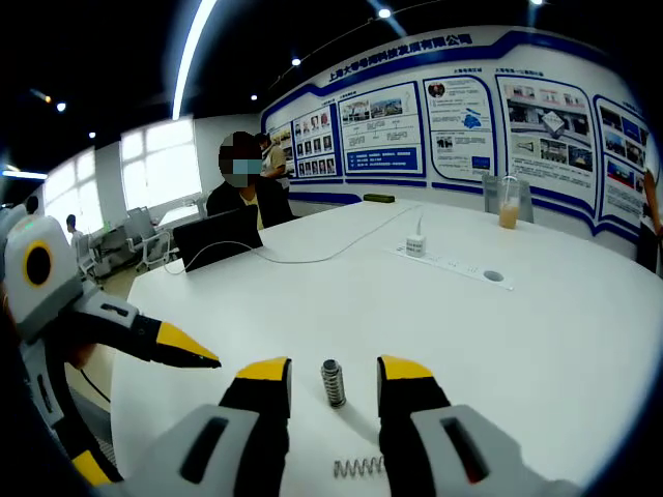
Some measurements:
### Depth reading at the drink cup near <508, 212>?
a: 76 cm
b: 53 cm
b

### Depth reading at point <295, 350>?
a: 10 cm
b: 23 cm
b

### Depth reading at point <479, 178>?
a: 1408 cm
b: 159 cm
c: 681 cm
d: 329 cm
b

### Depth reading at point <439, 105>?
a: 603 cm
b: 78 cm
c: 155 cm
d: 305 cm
c

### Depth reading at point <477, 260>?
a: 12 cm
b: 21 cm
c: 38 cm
c

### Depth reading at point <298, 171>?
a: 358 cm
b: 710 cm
a

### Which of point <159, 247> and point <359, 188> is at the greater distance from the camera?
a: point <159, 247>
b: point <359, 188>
b

